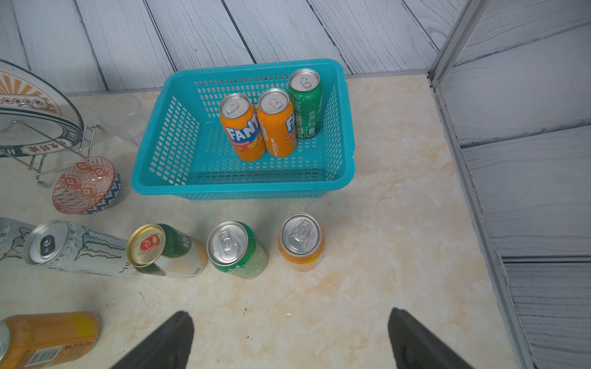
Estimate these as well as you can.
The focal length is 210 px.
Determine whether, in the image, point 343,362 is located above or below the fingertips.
below
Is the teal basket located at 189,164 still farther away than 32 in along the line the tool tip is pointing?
no
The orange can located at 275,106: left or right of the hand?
left
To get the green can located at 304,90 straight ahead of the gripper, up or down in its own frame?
up
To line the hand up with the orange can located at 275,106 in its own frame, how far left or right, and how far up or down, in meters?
0.028 left, 0.059 up
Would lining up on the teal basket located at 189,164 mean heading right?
no
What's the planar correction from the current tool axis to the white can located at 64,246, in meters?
0.273 left, 0.072 down
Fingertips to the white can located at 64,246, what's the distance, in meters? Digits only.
0.312
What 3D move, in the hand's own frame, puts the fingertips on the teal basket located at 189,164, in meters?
0.217 left, 0.050 down, 0.352 forward
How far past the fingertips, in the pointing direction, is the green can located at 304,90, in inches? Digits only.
12.8
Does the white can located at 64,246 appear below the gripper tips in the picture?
no
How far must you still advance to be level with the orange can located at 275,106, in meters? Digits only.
0.298
